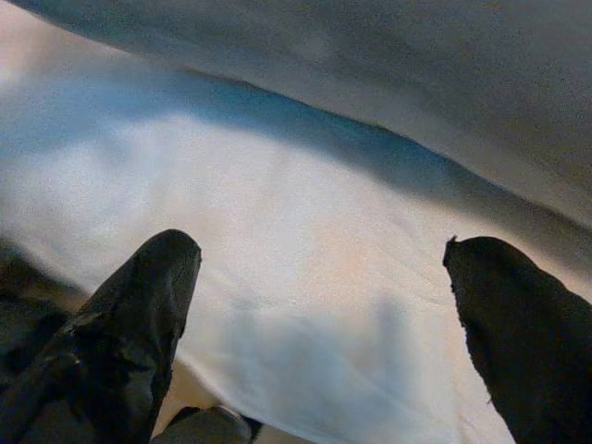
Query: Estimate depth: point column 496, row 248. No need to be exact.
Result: roughly 0.09 metres
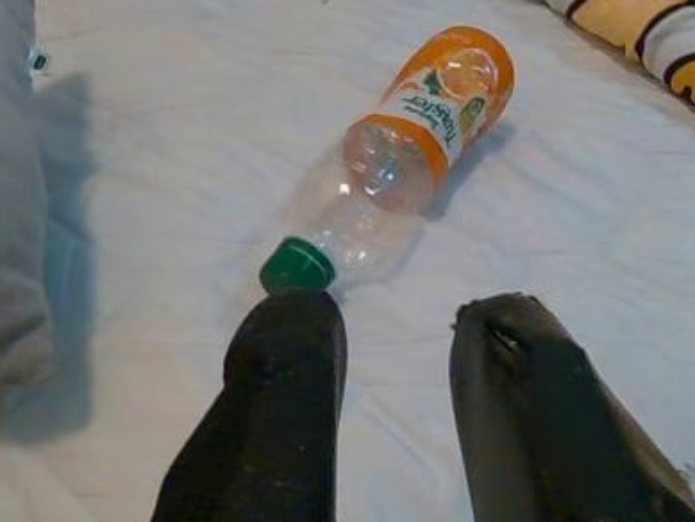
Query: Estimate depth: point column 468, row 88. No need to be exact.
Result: roughly 0.38 metres
